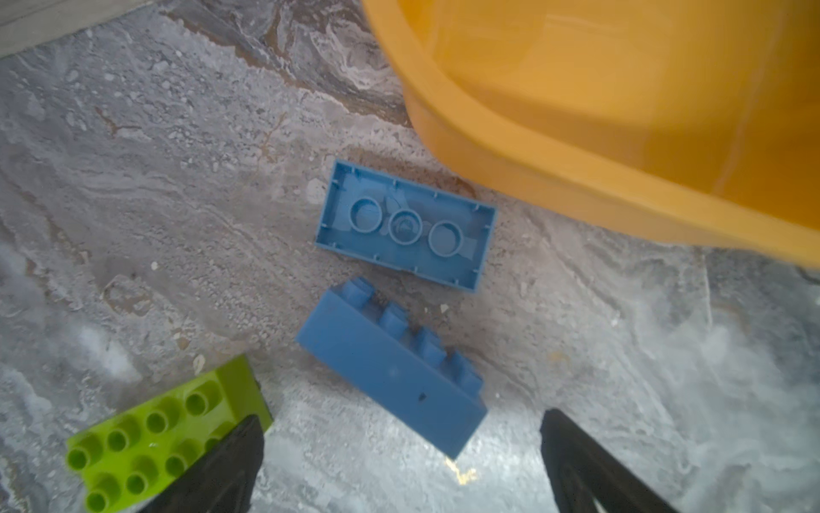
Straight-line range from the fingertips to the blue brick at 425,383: 1.7 centimetres.
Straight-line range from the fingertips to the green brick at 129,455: 10.2 centimetres.
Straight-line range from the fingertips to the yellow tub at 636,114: 14.5 centimetres.
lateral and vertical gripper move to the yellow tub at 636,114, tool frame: Right 9.6 centimetres, then up 8.6 centimetres.
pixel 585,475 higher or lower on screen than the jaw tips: Lower.
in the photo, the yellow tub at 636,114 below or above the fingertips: Above.
